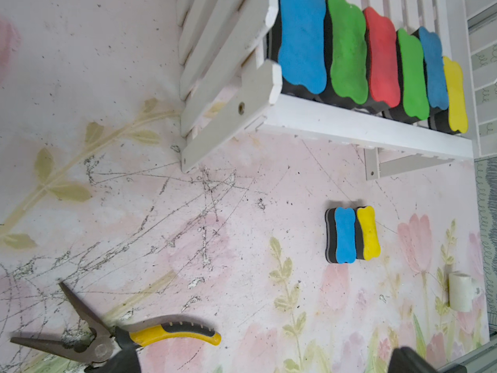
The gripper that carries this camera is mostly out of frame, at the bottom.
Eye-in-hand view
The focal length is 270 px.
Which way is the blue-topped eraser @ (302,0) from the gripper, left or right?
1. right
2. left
1.

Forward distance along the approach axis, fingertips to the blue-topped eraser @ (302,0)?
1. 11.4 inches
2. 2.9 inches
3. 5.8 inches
3.

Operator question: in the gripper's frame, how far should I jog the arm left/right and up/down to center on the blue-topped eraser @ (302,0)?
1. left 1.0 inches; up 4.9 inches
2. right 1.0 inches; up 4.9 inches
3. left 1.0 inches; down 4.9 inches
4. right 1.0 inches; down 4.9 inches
2.

